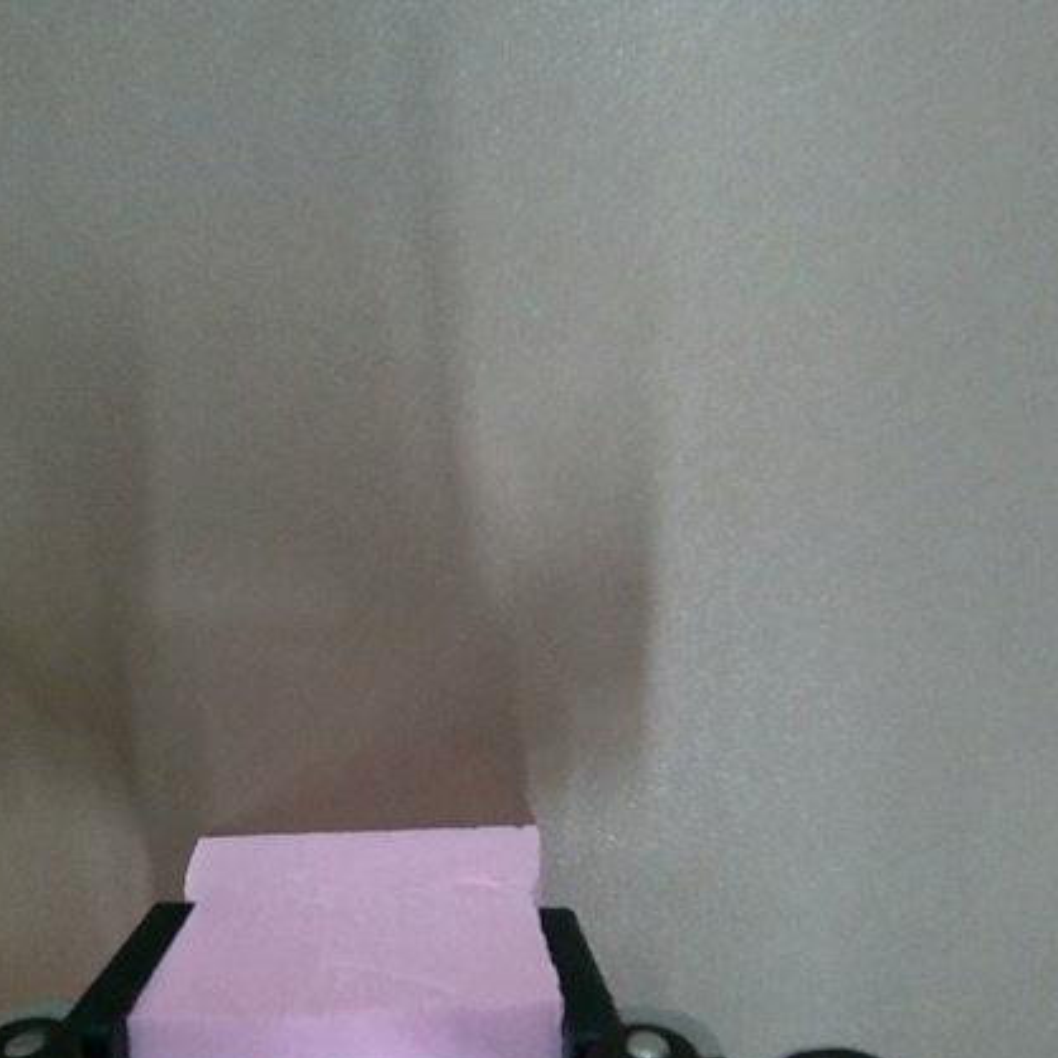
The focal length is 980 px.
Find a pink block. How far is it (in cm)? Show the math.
Position in the image: (345, 1031)
Endpoints: (130, 1021), (558, 1021)
Size in the image = 558 - 130 = 428 px
Real size ≈ 5.4 cm
Distance = focal length · real size / size in the image = 980 · 5.4 / 428 = 12.4 cm
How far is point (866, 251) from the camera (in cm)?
15.0
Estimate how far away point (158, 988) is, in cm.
12.8
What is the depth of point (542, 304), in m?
0.15
